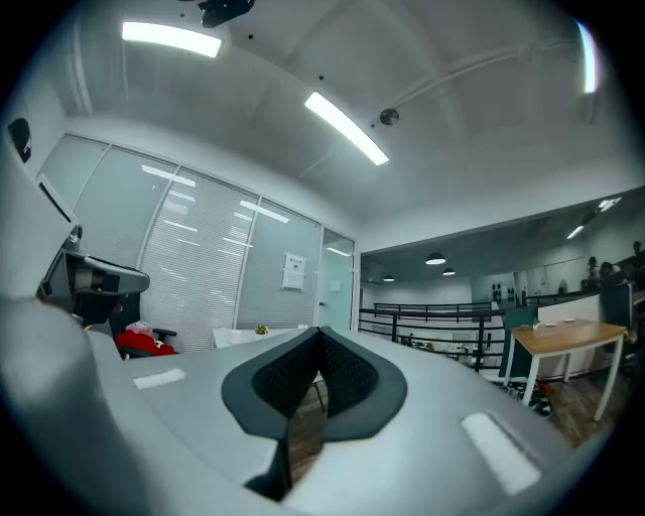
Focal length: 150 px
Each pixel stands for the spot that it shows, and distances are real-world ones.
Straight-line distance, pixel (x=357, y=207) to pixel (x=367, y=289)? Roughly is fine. Somewhere around 494 centimeters.
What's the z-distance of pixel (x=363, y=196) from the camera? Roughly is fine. About 336 centimeters.
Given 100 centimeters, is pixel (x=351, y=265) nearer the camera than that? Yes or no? No.
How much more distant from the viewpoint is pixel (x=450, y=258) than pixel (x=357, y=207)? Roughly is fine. It's 173 centimeters farther away.
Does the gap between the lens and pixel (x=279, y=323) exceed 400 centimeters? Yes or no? No.
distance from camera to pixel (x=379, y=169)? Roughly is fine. About 259 centimeters.
